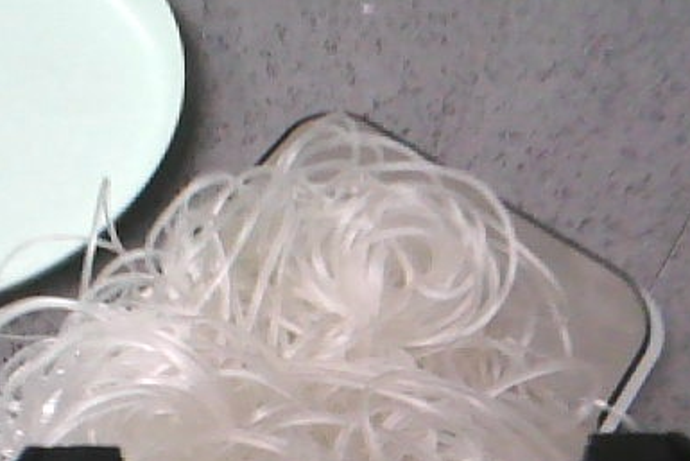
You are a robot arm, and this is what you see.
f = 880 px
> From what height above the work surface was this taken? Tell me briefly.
The camera is at 28.8 cm.
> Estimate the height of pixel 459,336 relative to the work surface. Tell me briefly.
It's 5.4 cm up.
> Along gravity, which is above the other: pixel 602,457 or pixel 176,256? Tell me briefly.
It's pixel 602,457.
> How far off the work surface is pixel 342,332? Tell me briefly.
Its height is 6.2 cm.
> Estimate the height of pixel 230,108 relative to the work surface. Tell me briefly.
It's 0.0 cm up.
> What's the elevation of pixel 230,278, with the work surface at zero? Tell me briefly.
It's 6.1 cm up.
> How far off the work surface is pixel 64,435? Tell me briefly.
Its height is 7.3 cm.
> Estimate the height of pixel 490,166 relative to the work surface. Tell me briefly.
Its height is 0.0 cm.
